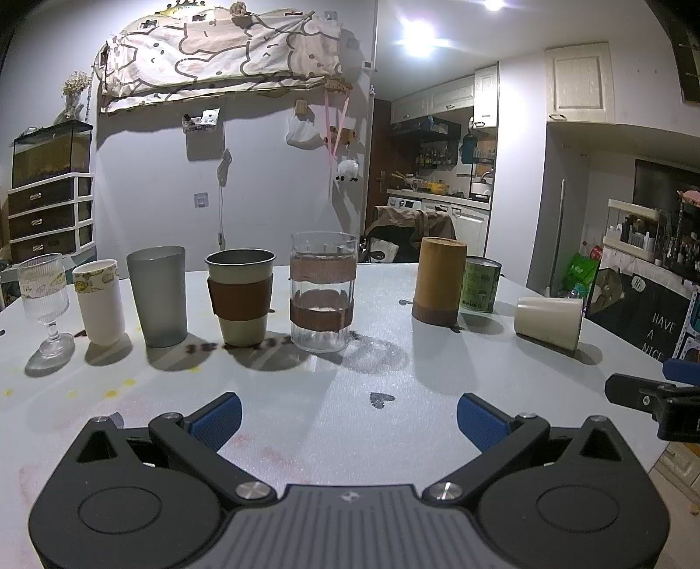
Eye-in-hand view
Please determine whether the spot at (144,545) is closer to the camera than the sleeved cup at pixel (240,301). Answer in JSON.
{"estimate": true}
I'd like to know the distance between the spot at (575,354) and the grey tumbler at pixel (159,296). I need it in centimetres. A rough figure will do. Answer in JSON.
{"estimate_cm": 55}
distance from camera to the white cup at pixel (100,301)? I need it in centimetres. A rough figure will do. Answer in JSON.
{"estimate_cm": 30}
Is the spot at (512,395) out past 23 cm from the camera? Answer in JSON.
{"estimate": true}
